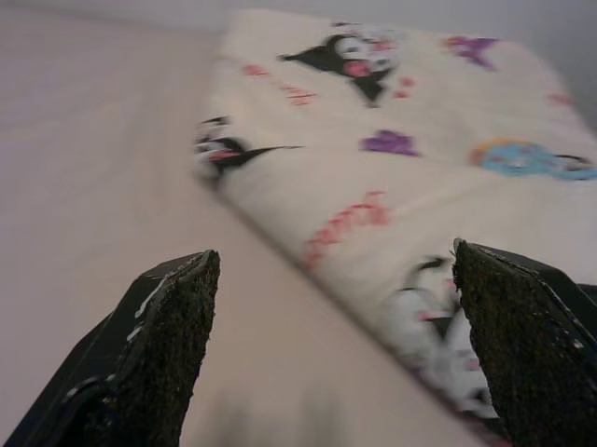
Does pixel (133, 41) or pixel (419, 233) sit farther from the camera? pixel (133, 41)
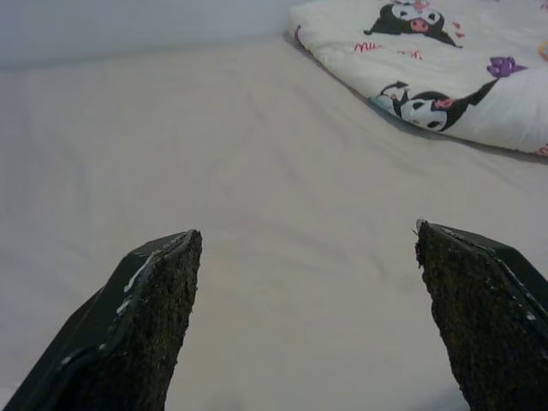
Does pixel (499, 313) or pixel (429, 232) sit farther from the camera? pixel (429, 232)
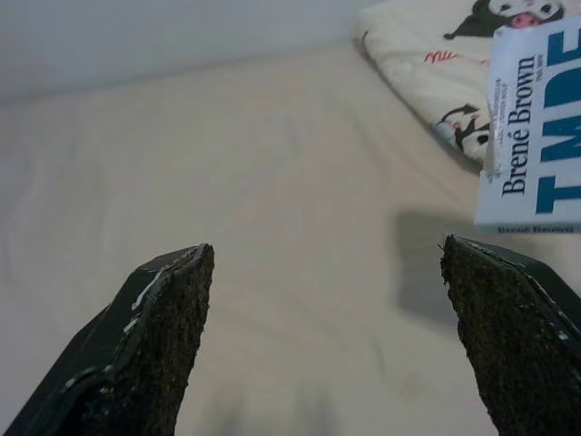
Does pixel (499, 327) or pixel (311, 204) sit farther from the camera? pixel (311, 204)
